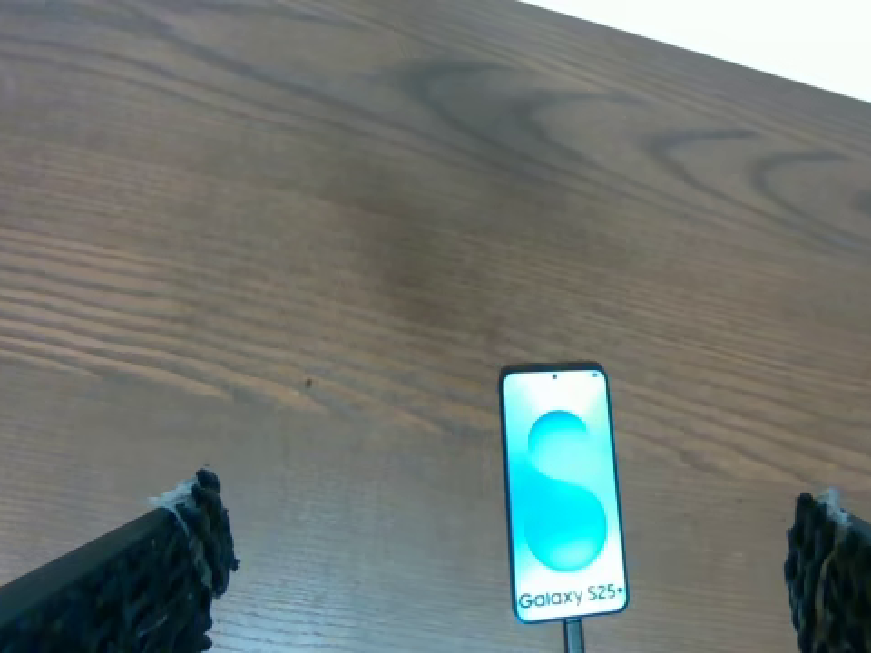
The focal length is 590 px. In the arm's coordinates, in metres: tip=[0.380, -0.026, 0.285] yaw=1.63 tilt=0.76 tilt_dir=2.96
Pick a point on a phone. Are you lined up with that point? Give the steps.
Phone: pixel (565, 516)
Going straight down, the gripper lands at: (406, 505)
Error right in the image ≈ 0.101 m
Error up in the image ≈ -0.006 m
Image right, in the arm's axes = (cos(yaw), sin(yaw)) = (cos(1.63), sin(1.63)) = (-0.059, 0.998)
Image up, in the arm's axes = (-sin(yaw), cos(yaw)) = (-0.998, -0.059)
Move = error right × image right + error up × image up = 0.101 × (-0.059, 0.998) + (-0.006) × (-0.998, -0.059) = (0.000, 0.101) m
New position = tip + move = (0.380, -0.026) + (0.000, 0.101) = (0.380, 0.075) m
Distance to move = √(0.000² + 0.101²) = 0.101 m
Lined up (within 0.02 m)? 0.101 ≥ 0.02, so no
